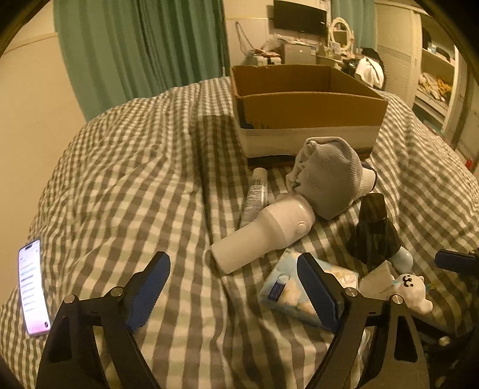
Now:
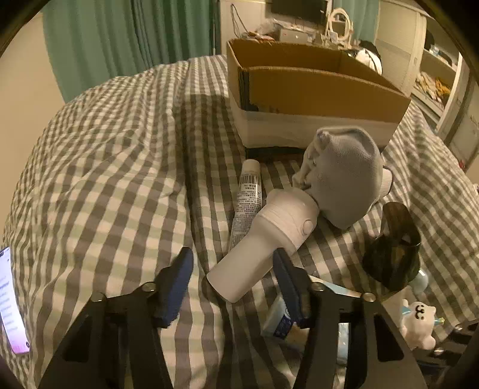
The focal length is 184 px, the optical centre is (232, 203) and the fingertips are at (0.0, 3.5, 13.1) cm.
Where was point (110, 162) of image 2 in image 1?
[143, 169]
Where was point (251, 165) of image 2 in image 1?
[260, 172]
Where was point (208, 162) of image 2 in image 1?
[218, 169]
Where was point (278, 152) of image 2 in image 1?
[274, 160]
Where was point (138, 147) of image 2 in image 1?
[163, 158]
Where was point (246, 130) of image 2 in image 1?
[246, 144]
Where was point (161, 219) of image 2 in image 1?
[184, 209]
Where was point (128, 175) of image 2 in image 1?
[156, 179]
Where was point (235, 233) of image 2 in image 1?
[243, 223]
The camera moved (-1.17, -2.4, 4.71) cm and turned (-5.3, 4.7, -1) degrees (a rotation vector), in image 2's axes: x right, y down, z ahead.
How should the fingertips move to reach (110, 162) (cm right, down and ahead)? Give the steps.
Same point in image 1: (143, 169)
Lens distortion: too large to triangulate
Depth by eye ≈ 13.8 cm
Right of the camera ≈ -11.1 cm
Down from the camera ≈ -3.7 cm
From the fingertips = (right, down, depth) - fingertips = (-11.1, -3.7, 13.8) - (0.0, 3.5, 13.1) = (-11.1, -7.2, 0.7) cm
Would the fingertips close on that exact spot? no
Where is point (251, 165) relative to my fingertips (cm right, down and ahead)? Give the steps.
Same point in image 1: (260, 172)
Lens distortion: too large to triangulate
Depth by eye ≈ 18.7 cm
Right of the camera = (x - centre x) * depth / focal length = (251 - 232) * 18.7 / 184 = 1.9 cm
Down from the camera = (y - centre y) * depth / focal length = (165 - 203) * 18.7 / 184 = -3.9 cm
From the fingertips = (right, down, depth) - fingertips = (1.9, -3.9, 18.7) - (0.0, 3.5, 13.1) = (1.9, -7.4, 5.6) cm
Would the fingertips close on that exact spot? no
